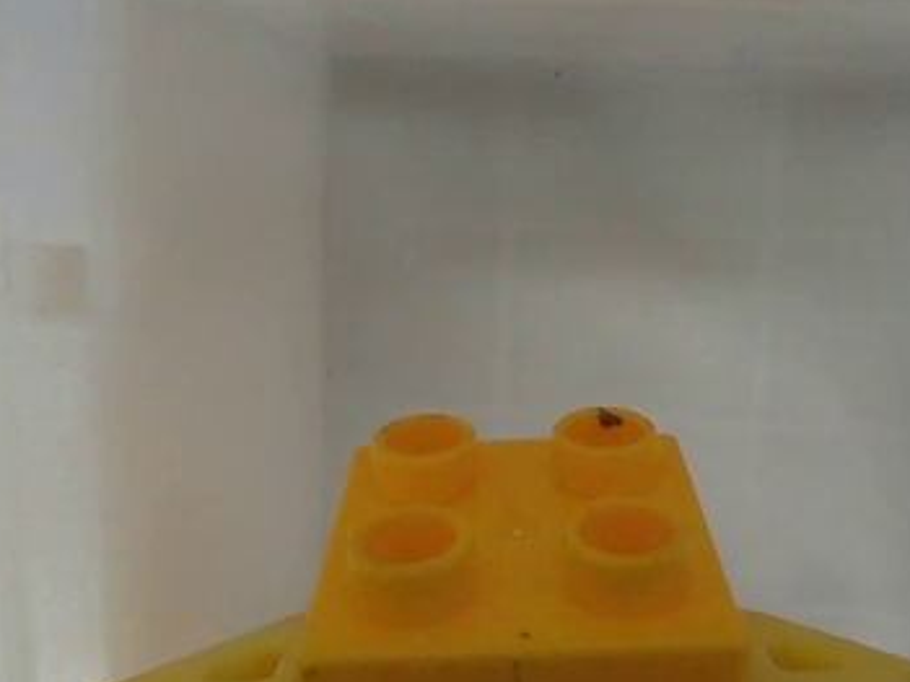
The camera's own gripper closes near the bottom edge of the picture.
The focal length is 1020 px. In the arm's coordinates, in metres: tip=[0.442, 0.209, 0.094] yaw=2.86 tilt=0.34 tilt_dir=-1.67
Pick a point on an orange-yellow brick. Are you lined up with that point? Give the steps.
Orange-yellow brick: pixel (519, 553)
Spot straight below the gripper: (528, 664)
Gap right in the picture ≈ 0.000 m
Gap up in the picture ≈ 0.014 m
Picture right, in the arm's axes = (cos(yaw), sin(yaw)) = (cos(2.86), sin(2.86)) = (-0.961, 0.278)
Picture up, in the arm's axes = (-sin(yaw), cos(yaw)) = (-0.278, -0.961)
Move = gap right × picture right + gap up × picture up = 0.000 × (-0.961, 0.278) + 0.014 × (-0.278, -0.961) = (-0.004, -0.013) m
New position = tip + move = (0.442, 0.209) + (-0.004, -0.013) = (0.438, 0.196) m
Length of the move = √((-0.004)² + (-0.013)²) = 0.014 m
Lined up (within 0.02 m)? 0.014 < 0.02, so yes
